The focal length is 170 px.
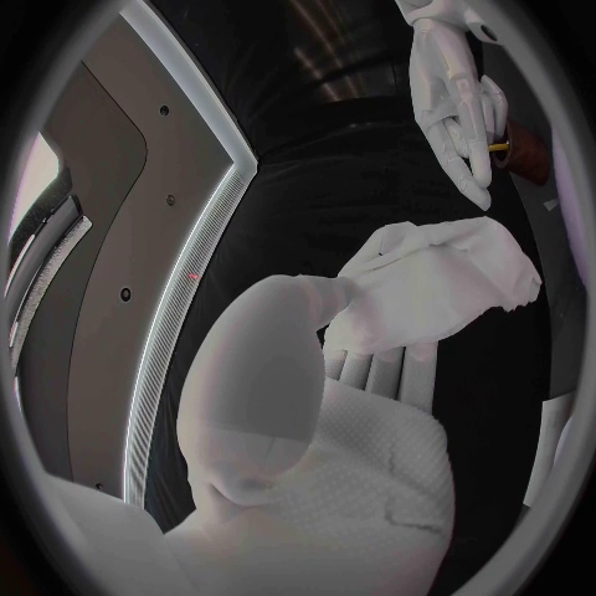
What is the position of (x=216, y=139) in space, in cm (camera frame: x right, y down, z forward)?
(-66.0, -101.8, 101.9)

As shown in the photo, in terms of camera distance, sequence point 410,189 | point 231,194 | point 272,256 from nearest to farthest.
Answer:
1. point 410,189
2. point 272,256
3. point 231,194

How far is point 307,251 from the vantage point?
0.78m

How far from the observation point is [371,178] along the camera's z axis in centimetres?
72.3

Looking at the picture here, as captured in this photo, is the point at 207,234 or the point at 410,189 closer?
the point at 410,189

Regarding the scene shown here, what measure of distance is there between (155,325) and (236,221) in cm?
86.3

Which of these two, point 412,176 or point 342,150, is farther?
point 342,150

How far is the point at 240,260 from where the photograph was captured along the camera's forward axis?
0.99 meters

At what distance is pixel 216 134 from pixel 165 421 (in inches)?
70.10

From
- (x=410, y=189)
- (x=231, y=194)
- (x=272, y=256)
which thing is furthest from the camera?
(x=231, y=194)

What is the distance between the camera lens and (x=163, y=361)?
3.224ft

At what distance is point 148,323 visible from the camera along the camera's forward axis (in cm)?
91.1

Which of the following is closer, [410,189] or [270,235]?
[410,189]

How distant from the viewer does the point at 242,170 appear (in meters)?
1.24

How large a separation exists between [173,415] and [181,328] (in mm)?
517

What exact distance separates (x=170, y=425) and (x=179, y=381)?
0.27 meters

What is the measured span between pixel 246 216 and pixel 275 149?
561 millimetres

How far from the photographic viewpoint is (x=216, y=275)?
1066 mm

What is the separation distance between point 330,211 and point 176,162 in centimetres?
111.7

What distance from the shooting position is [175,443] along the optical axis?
0.75 meters

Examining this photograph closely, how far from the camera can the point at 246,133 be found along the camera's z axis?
3.796 ft

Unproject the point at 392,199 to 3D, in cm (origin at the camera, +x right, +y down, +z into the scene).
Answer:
(41.9, -35.9, 63.7)

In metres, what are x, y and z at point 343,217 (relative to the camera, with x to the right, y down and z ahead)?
(0.204, -0.304, 0.737)
